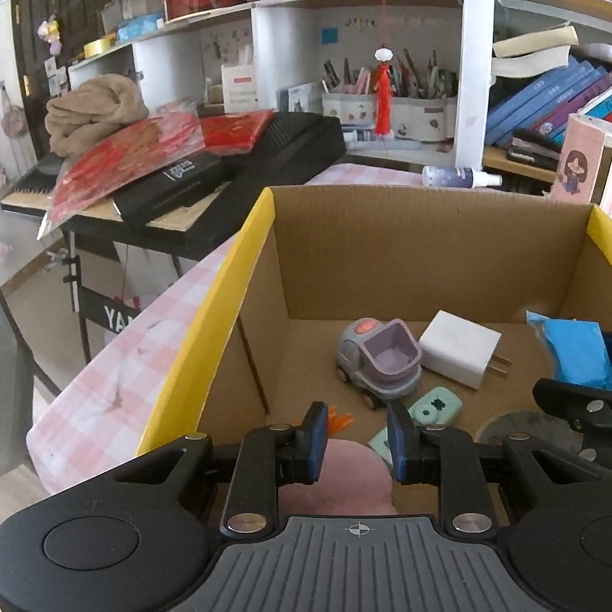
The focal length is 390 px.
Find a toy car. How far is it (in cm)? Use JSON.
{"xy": [378, 356], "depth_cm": 23.9}
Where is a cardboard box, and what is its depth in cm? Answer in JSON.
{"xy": [318, 258], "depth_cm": 26.9}
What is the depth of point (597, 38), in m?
0.404
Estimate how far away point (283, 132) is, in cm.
55.7
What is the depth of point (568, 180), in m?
0.321
